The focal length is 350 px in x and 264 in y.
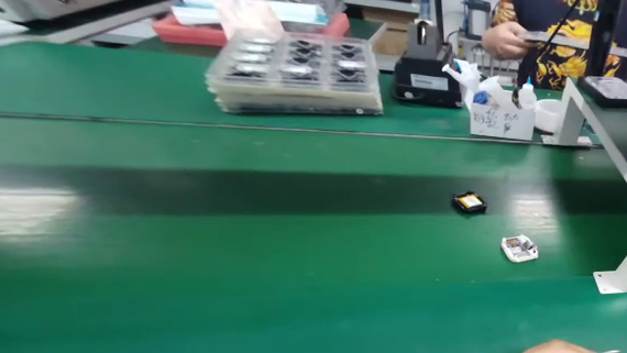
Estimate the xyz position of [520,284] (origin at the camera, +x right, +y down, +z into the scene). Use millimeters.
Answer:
(182, 146, 338)

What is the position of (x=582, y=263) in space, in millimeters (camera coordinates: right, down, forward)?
(266, 121, 333)

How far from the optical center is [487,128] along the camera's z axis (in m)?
0.632

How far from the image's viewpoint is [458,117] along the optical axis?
28.49 inches

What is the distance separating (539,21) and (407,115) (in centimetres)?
59.4

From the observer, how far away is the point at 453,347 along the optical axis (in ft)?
1.031

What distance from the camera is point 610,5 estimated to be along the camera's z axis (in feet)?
1.527

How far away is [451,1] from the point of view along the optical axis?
97.78 inches

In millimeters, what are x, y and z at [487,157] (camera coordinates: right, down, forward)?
(252, -65, 614)

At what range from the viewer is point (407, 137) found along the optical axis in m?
0.691

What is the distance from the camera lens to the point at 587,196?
455 millimetres

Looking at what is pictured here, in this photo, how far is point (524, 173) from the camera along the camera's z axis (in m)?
0.551

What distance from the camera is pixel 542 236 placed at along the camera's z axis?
0.399m
